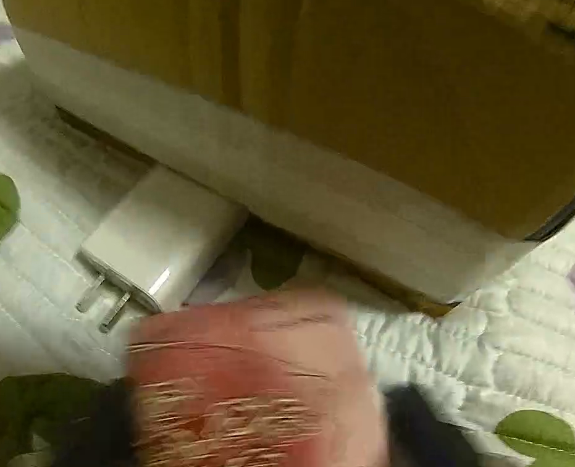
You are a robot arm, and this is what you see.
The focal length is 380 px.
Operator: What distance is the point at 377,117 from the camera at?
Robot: roughly 7.2 cm
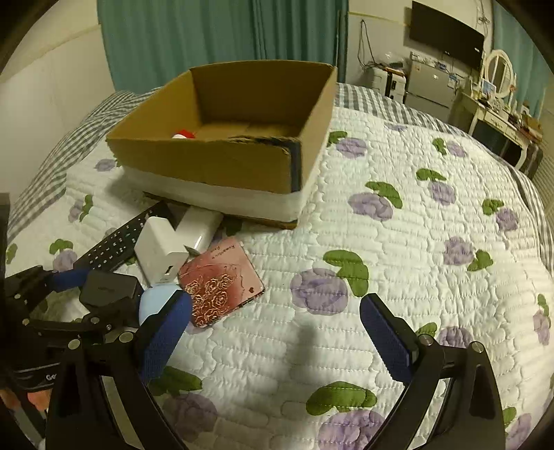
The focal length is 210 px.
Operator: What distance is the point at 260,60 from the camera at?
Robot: roughly 21.5 cm
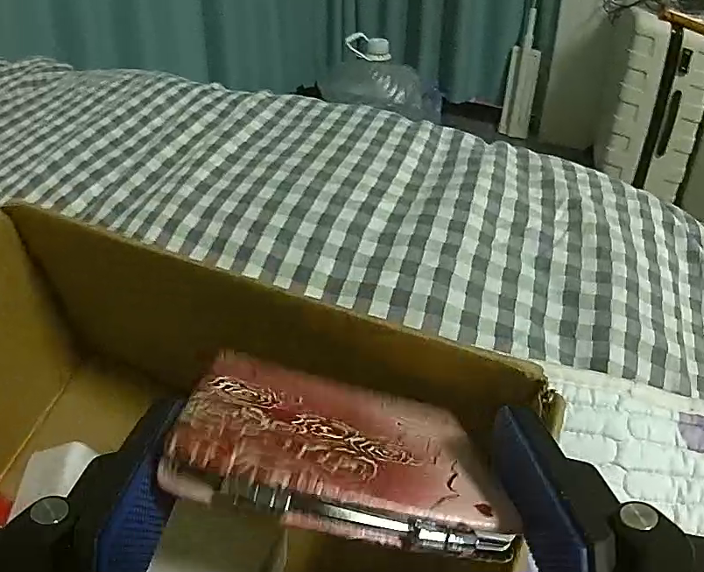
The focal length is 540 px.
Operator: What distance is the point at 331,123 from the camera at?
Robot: roughly 40.6 cm
